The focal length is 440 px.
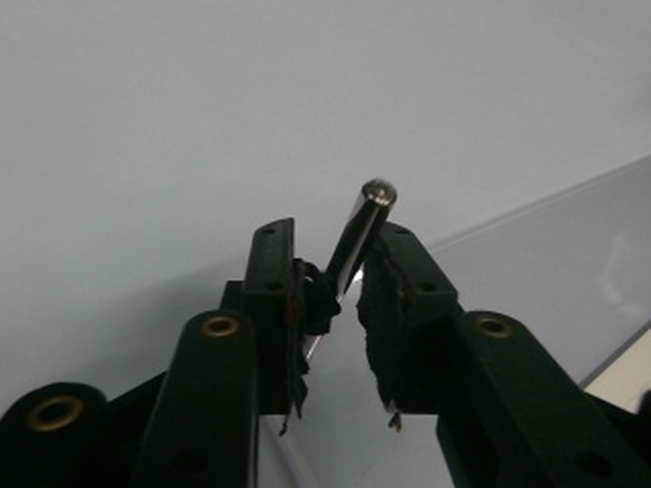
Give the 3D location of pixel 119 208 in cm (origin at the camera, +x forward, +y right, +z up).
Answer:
(14.1, -6.9, 1.2)

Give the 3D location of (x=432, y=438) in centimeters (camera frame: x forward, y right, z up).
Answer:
(12.5, 2.9, -5.4)

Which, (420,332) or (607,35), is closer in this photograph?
(420,332)

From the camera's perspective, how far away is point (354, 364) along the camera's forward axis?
13.2cm

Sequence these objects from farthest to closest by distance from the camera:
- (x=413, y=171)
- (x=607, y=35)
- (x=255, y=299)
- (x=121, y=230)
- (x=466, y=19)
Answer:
1. (x=607, y=35)
2. (x=466, y=19)
3. (x=413, y=171)
4. (x=121, y=230)
5. (x=255, y=299)

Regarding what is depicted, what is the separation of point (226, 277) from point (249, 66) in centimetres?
11.6

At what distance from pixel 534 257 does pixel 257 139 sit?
4.63 inches

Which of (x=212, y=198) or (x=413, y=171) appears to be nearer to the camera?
(x=212, y=198)

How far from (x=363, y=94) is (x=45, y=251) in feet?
0.502

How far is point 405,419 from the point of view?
126 mm

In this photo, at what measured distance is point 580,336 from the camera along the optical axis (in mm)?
160

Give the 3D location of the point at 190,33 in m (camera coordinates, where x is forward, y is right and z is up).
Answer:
(0.208, -0.065, 0.102)

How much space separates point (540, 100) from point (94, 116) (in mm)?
226

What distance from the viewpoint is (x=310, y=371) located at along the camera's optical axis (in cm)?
12.6

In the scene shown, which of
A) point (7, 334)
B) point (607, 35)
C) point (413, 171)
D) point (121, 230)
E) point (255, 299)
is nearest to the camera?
point (255, 299)

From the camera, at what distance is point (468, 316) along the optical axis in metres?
0.078

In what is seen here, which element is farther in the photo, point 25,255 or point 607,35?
point 607,35

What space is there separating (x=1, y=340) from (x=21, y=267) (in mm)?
23

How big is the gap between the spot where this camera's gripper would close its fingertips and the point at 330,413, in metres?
0.045

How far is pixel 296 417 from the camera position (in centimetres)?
11.8

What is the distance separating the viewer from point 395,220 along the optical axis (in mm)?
170

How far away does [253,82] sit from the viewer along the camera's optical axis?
0.198 meters

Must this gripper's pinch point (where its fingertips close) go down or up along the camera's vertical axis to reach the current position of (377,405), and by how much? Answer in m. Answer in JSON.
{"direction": "down", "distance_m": 0.044}

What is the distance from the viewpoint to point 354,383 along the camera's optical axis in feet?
0.421

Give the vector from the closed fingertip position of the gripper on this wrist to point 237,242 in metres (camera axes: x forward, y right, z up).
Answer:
(0.033, -0.030, 0.002)

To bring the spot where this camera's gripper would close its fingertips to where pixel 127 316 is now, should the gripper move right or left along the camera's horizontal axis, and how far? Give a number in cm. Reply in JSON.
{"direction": "left", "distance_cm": 5.7}

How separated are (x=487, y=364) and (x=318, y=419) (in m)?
0.066
